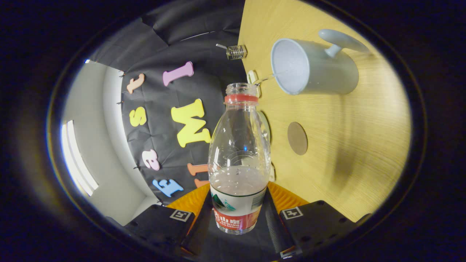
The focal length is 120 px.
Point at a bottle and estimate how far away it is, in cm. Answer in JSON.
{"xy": [238, 164], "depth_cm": 9.1}
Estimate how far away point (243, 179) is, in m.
0.091
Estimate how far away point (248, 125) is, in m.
0.095
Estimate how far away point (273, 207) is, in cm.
7.9
